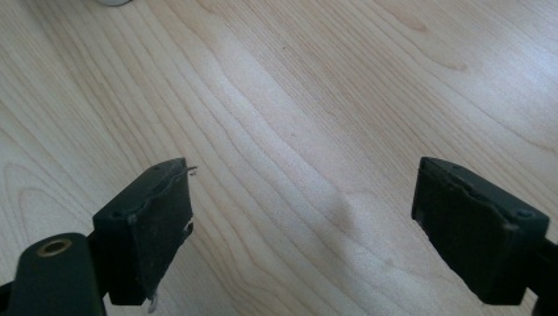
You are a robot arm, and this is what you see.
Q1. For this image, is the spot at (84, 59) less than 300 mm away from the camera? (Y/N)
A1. Y

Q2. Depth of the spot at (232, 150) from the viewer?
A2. 145 mm

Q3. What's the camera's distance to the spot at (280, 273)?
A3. 131 mm

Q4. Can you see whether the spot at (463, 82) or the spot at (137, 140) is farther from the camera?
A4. the spot at (463, 82)

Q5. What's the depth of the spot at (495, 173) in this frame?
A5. 152 mm

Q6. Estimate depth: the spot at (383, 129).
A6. 154 mm

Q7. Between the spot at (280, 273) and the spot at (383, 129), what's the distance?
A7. 91 mm

